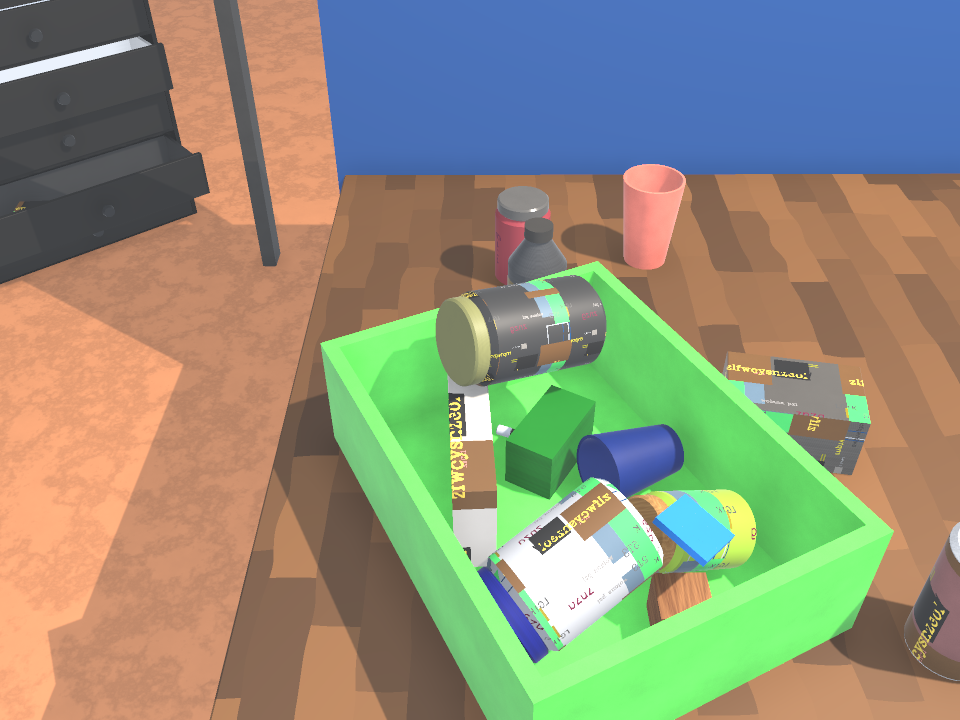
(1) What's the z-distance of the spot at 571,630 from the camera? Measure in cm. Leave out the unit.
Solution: 64.6
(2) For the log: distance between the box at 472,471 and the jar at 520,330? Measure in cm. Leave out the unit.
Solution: 12.8
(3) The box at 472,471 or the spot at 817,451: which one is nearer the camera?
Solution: box at 472,471
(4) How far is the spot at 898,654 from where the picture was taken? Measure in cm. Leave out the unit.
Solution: 71.7
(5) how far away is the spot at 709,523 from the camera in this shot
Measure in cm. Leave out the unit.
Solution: 69.9
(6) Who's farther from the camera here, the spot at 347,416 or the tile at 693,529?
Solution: spot at 347,416
